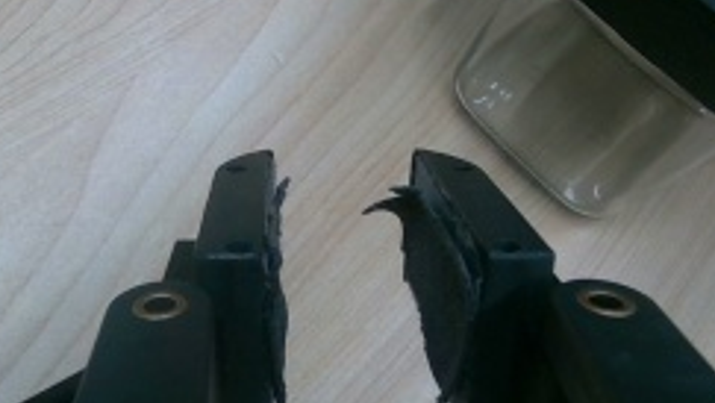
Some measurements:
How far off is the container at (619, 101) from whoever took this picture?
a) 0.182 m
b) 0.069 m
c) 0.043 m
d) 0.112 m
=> a
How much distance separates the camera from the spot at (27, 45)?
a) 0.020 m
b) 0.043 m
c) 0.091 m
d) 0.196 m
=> d
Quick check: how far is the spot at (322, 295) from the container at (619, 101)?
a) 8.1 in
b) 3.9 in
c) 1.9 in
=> b
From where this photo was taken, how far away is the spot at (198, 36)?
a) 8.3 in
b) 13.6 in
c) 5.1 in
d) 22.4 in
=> a
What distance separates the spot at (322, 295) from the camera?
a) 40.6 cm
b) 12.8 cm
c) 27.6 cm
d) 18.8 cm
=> d
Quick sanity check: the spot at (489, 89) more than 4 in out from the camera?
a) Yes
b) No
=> a
